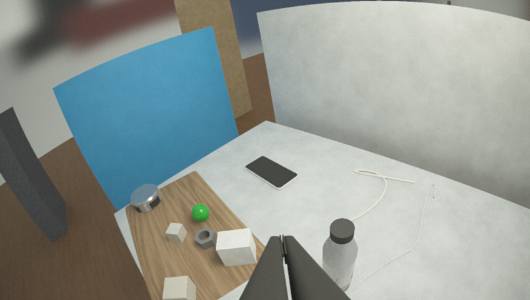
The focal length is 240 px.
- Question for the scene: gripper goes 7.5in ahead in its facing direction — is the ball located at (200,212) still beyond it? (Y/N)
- Y
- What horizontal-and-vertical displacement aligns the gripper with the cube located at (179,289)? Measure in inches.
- Adjust 5.7in to the left and 7.6in down.
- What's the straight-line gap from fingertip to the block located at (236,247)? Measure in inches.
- 10.2in.
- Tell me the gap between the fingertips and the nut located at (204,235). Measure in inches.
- Close to 14.5in.
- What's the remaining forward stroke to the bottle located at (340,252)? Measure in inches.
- About 4.3in along the axis.
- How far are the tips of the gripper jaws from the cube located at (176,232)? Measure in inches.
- Roughly 14.9in.
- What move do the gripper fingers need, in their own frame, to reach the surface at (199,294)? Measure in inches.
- Travel 4.8in to the left, 8.8in down and 7.2in forward.
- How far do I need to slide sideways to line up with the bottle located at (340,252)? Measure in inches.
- About 3.2in to the right.
